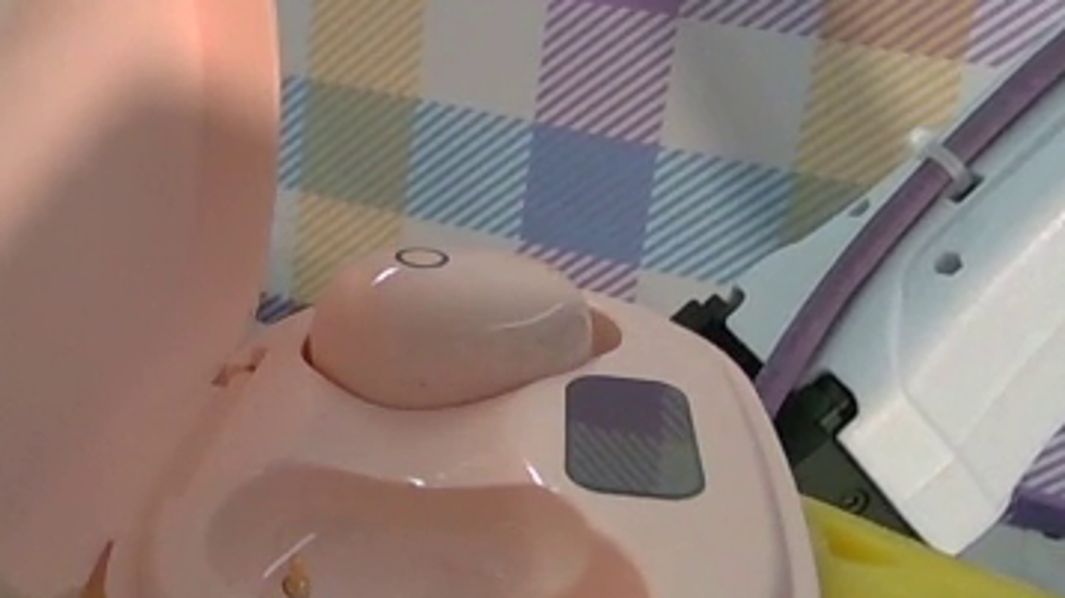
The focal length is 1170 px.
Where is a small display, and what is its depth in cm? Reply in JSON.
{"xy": [629, 423], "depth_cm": 7.8}
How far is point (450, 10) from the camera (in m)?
0.817
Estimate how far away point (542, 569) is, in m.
0.067
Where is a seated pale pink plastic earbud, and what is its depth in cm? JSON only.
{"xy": [414, 325], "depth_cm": 8.2}
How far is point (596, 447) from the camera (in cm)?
7.5
